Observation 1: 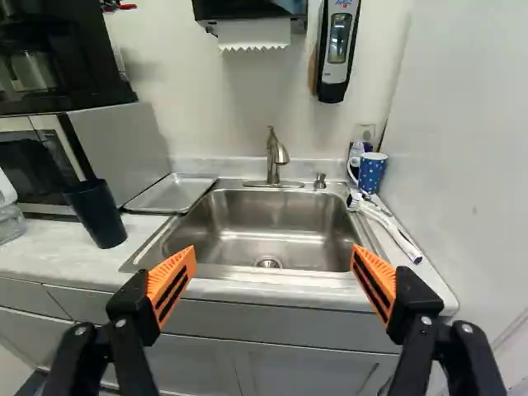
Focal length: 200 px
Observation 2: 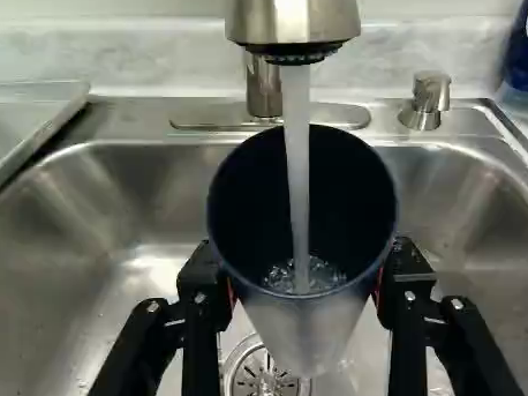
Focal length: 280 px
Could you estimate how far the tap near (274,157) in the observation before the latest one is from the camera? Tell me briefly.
It's about 29.7 inches away.
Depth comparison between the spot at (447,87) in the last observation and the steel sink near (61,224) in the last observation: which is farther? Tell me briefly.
The farther one is the steel sink near (61,224) in the last observation.
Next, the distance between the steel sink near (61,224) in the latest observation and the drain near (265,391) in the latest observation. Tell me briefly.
Roughly 12.8 inches in a straight line.
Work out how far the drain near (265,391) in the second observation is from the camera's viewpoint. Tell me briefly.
Depth: 14.2 inches.
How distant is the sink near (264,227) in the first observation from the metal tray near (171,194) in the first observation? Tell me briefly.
approx 15.8 inches
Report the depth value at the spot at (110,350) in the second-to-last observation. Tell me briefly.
It's 4.0 inches away.
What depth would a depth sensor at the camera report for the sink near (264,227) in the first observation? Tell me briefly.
Somewhere near 34.2 inches.
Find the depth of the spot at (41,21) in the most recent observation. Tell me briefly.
About 15.8 inches from the camera.
